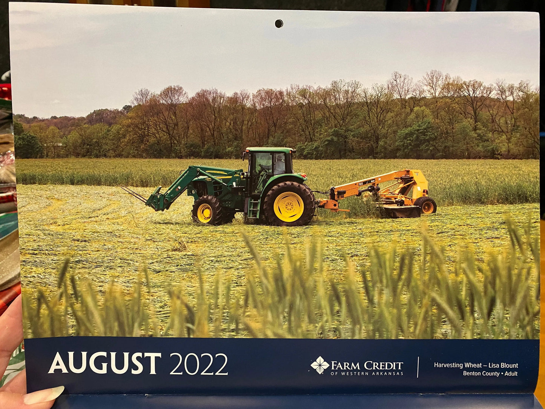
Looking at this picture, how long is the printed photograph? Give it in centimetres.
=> approx. 27.8 cm
